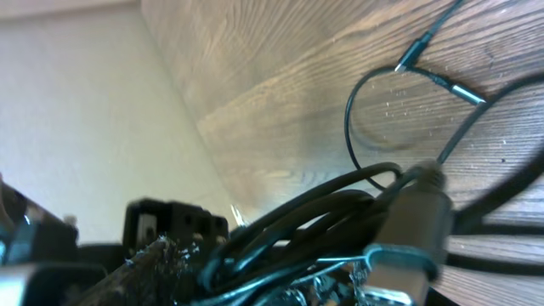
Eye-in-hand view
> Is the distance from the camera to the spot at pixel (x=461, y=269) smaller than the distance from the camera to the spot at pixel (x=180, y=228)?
no
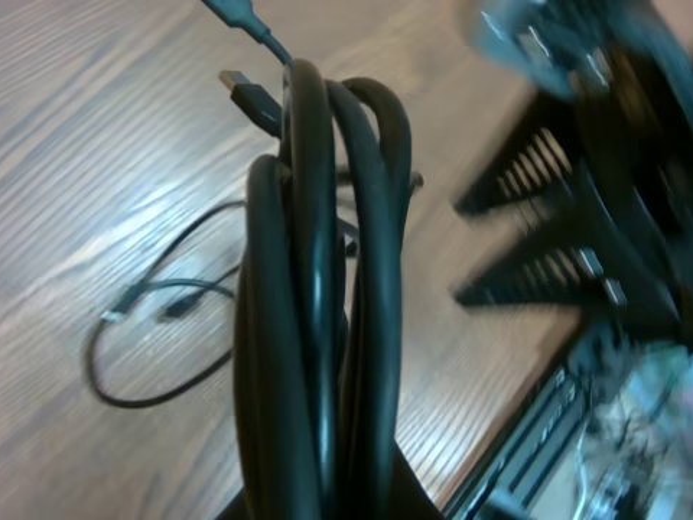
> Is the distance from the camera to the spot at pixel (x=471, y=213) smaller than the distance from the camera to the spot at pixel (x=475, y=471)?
yes
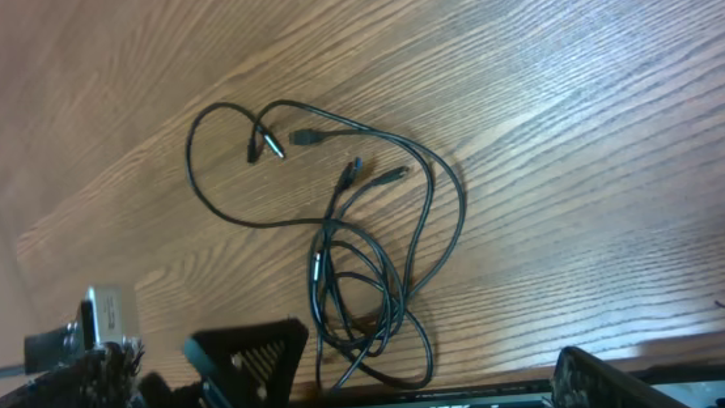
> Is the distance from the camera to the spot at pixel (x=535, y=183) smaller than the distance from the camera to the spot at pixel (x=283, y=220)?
yes
